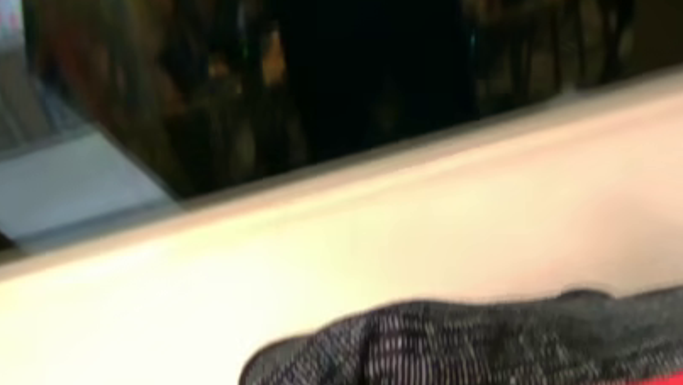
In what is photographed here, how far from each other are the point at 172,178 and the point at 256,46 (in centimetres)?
19.1

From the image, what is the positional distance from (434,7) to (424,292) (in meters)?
0.354

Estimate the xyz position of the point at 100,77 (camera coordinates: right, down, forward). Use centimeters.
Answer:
(-26.8, -12.7, 61.2)

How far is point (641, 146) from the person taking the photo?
67.5 cm

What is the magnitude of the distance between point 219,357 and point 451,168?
0.404 m

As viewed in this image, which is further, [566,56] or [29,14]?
[566,56]

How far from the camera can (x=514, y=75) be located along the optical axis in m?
0.675

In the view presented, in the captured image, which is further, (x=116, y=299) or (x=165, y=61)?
(x=116, y=299)

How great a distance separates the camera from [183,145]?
658 millimetres

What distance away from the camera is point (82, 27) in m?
0.588

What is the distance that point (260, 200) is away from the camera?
67.1 centimetres

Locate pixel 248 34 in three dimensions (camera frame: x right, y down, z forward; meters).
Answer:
(-0.103, -0.172, 0.616)

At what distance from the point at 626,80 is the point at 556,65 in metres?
0.092

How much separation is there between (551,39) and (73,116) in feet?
1.834

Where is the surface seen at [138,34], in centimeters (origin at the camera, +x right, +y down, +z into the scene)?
(-22.0, -16.9, 59.9)

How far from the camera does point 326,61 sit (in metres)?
0.640

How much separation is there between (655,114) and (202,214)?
0.549 m

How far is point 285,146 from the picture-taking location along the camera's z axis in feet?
2.217

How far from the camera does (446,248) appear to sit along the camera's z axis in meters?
0.707

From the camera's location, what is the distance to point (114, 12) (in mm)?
586

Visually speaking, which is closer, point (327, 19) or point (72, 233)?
point (327, 19)
